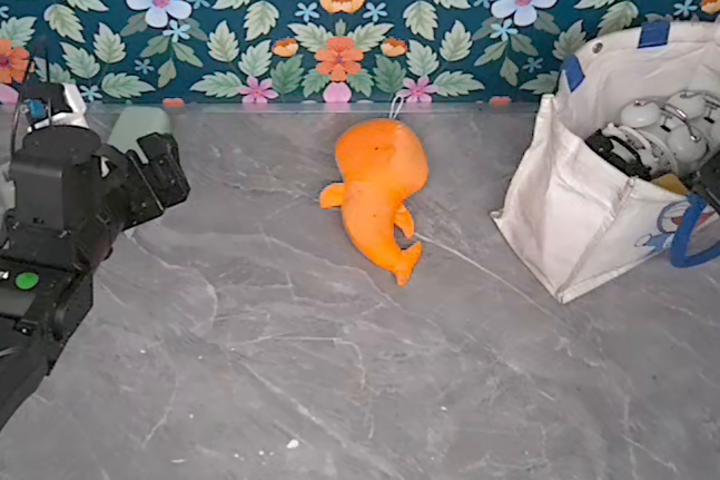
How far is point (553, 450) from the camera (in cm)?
90.5
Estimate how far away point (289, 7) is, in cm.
113.6
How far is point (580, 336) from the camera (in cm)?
99.3
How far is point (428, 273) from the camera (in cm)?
104.8
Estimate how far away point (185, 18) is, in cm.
114.8
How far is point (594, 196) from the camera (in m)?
0.892
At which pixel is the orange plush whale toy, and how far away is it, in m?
(382, 164), 1.054 m
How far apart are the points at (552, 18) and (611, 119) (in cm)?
17.2
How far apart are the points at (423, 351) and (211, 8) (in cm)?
54.4
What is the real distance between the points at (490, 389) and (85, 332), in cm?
49.5
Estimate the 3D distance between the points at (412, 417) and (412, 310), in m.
0.139
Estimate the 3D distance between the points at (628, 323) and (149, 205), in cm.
63.0
